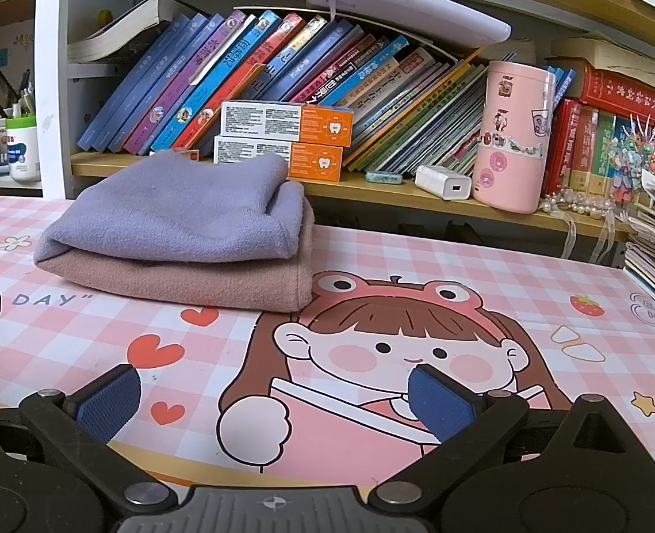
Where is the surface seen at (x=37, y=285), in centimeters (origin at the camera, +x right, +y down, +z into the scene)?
(-21.7, 1.5, 27.0)

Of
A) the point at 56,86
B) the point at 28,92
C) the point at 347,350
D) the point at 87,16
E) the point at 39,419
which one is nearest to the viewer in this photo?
the point at 39,419

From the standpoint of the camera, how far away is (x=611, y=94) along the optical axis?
0.47 meters

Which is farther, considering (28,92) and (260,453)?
(28,92)

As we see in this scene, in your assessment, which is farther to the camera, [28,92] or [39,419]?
[28,92]

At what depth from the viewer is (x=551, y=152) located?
0.49m

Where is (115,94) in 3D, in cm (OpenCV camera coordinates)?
(-27.5, -23.2, 48.8)

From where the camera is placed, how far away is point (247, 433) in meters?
0.18

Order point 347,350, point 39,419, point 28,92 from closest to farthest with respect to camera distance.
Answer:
point 39,419 → point 347,350 → point 28,92

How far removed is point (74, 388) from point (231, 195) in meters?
0.20

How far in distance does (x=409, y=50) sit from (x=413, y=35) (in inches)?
1.42

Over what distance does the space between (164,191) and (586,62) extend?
0.55 metres

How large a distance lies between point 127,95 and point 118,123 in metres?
0.04

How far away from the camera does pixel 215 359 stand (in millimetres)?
230

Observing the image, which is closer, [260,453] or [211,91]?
[260,453]

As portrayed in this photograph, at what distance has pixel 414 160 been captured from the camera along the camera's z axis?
0.50 m

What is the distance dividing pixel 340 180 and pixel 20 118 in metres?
0.46

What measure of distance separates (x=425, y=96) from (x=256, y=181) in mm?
234

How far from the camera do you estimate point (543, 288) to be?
1.212 ft

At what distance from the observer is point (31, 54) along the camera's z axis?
2.100 feet

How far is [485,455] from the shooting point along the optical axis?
0.07m

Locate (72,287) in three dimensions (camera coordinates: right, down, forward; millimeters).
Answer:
(-187, 16, 277)

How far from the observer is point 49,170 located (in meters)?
0.44
